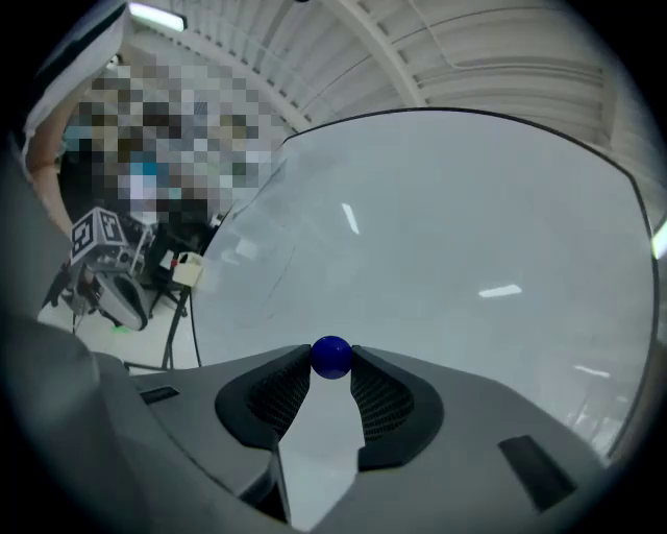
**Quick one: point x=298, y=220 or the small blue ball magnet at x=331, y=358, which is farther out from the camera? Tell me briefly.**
Point x=298, y=220.

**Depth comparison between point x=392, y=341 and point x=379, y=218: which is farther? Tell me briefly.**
Point x=379, y=218 lies farther out.

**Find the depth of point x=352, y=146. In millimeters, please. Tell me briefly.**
Looks like 344 millimetres.

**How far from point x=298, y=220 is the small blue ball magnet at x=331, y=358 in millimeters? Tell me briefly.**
Roughly 285 millimetres in a straight line.

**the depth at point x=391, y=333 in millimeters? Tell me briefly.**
Around 160 millimetres.

